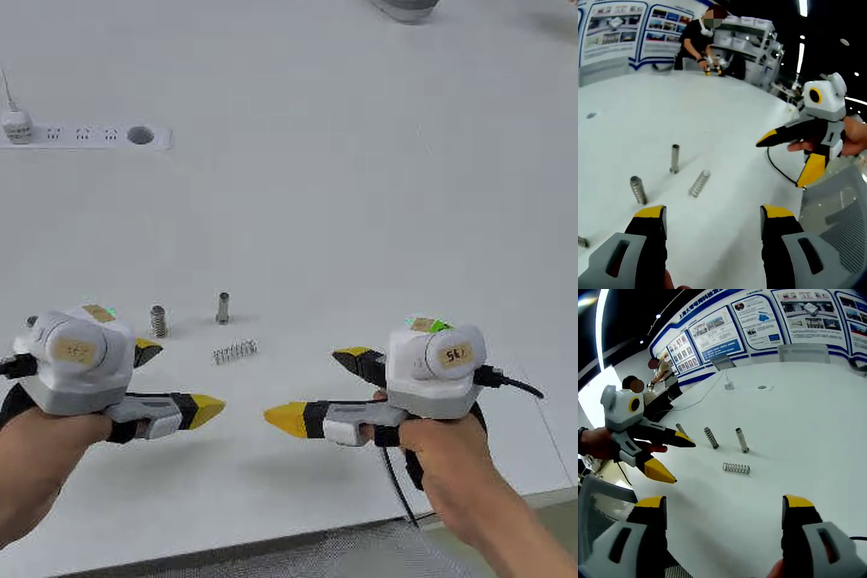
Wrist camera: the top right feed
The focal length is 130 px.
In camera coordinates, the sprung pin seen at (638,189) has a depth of 12 cm.
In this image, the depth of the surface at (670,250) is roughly 11 cm.
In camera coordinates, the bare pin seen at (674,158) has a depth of 18 cm.
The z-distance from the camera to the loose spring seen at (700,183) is 20 cm.
